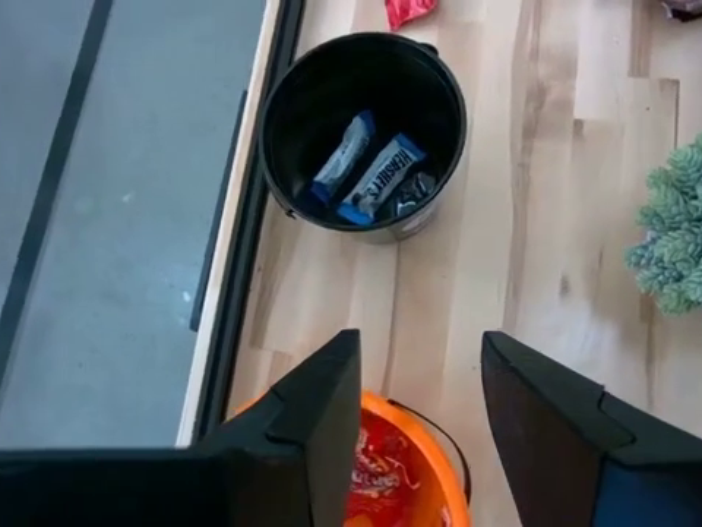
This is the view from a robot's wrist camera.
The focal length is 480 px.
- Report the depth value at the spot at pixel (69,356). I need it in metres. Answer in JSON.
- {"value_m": 1.431}
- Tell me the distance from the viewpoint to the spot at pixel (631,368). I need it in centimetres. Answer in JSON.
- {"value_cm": 36.7}
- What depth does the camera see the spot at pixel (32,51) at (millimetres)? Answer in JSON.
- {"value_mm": 1694}
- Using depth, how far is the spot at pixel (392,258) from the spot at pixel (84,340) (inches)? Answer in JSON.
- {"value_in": 51.9}
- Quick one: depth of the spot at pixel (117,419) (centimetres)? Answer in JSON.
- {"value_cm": 135.8}
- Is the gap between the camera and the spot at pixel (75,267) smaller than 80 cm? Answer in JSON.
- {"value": false}
